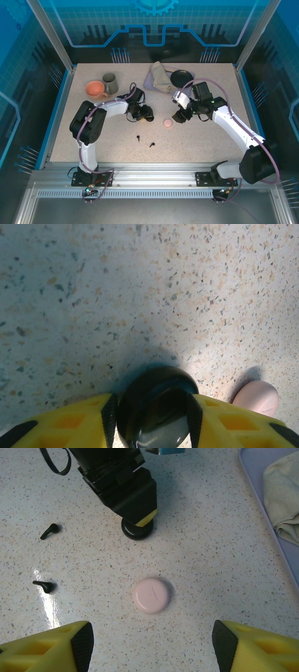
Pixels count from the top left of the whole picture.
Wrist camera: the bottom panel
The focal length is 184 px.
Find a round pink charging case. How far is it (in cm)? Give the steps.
Position in the image: (151, 595)
Edge pixels: (147, 578), (156, 613)
Size in pixels = √((156 − 147)² + (613 − 578)²) = 36 px
Physical size ≈ 4.7 cm
Depth = focal length × physical size / size in pixels = 184 × 4.7 / 36 = 24.0 cm
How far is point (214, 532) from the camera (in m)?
0.285
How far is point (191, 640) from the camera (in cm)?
24.4
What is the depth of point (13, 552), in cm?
28.1
